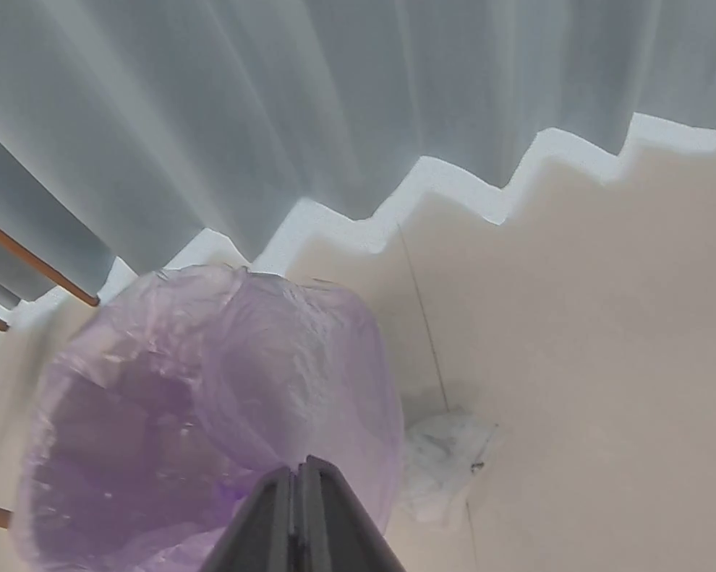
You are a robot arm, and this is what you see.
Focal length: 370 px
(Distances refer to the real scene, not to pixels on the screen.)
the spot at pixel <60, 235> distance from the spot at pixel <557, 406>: 30.1 inches.
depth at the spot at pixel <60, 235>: 20.3 inches.
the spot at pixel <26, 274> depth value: 23.1 inches.
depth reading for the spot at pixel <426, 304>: 18.8 inches.
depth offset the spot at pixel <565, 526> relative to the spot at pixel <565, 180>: -8.7 inches.
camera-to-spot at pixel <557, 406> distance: 14.7 inches.
